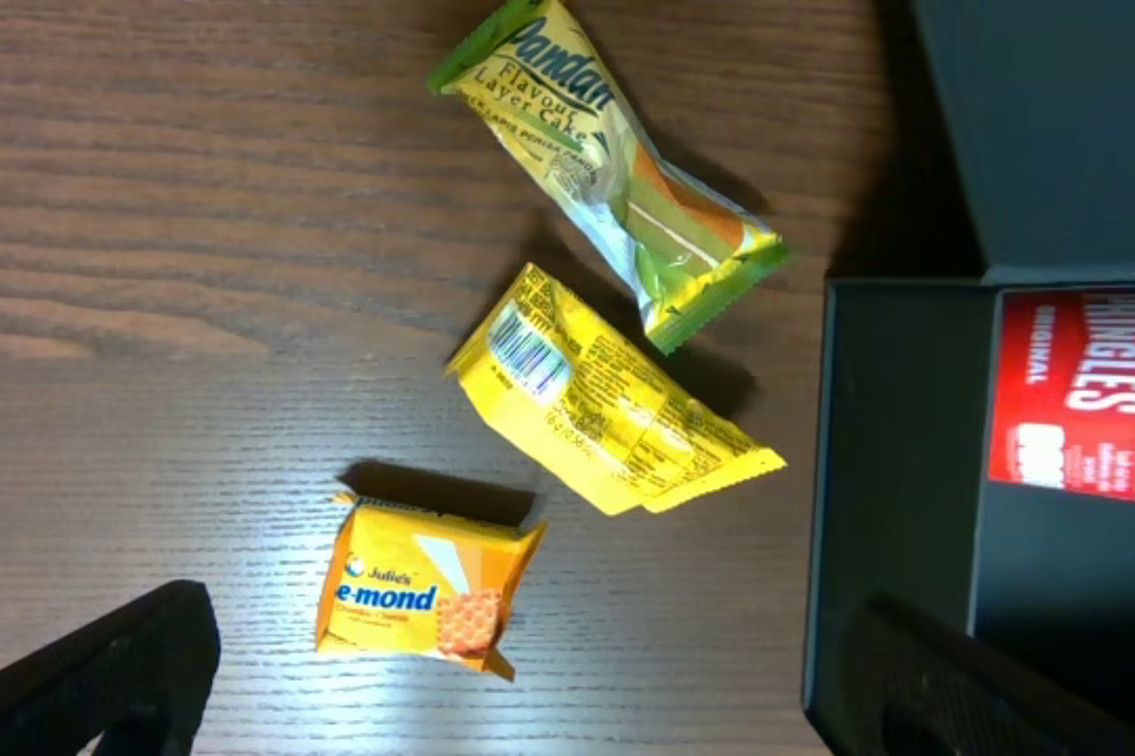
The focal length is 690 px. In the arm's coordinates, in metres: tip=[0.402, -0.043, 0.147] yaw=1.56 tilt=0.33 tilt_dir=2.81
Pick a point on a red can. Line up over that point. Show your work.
Red can: pixel (1091, 427)
Spot straight below the gripper: (478, 421)
Gap right in the picture ≈ 0.161 m
Gap up in the picture ≈ 0.010 m
Picture right, in the arm's axes = (cos(yaw), sin(yaw)) = (cos(1.56), sin(1.56)) = (0.011, 1.000)
Picture up, in the arm's axes = (-sin(yaw), cos(yaw)) = (-1.000, 0.011)
Move = gap right × picture right + gap up × picture up = 0.161 × (0.011, 1.000) + 0.010 × (-1.000, 0.011) = (-0.008, 0.161) m
New position = tip + move = (0.402, -0.043) + (-0.008, 0.161) = (0.394, 0.118) m
Distance to move = √((-0.008)² + 0.161²) = 0.161 m
Already lined up (within 0.02 m)? 0.161 ≥ 0.02, so no
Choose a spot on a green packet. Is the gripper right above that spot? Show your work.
Green packet: pixel (684, 244)
Spot straight below the gripper: (478, 421)
Gap right in the picture ≈ 0.062 m
Gap up in the picture ≈ 0.059 m
Picture right, in the arm's axes = (cos(yaw), sin(yaw)) = (cos(1.56), sin(1.56)) = (0.011, 1.000)
Picture up, in the arm's axes = (-sin(yaw), cos(yaw)) = (-1.000, 0.011)
Move = gap right × picture right + gap up × picture up = 0.062 × (0.011, 1.000) + 0.059 × (-1.000, 0.011) = (-0.058, 0.063) m
New position = tip + move = (0.402, -0.043) + (-0.058, 0.063) = (0.344, 0.020) m
Distance to move = √((-0.058)² + 0.063²) = 0.086 m
Lined up (within 0.02 m)? 0.086 ≥ 0.02, so no
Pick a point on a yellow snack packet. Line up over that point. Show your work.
Yellow snack packet: pixel (568, 391)
Spot straight below the gripper: (478, 421)
Gap right in the picture ≈ 0.028 m
Gap up in the picture ≈ 0.011 m
Picture right, in the arm's axes = (cos(yaw), sin(yaw)) = (cos(1.56), sin(1.56)) = (0.011, 1.000)
Picture up, in the arm's axes = (-sin(yaw), cos(yaw)) = (-1.000, 0.011)
Move = gap right × picture right + gap up × picture up = 0.028 × (0.011, 1.000) + 0.011 × (-1.000, 0.011) = (-0.011, 0.028) m
New position = tip + move = (0.402, -0.043) + (-0.011, 0.028) = (0.391, -0.015) m
Distance to move = √((-0.011)² + 0.028²) = 0.030 m
Already lined up (within 0.02 m)? 0.030 ≥ 0.02, so no
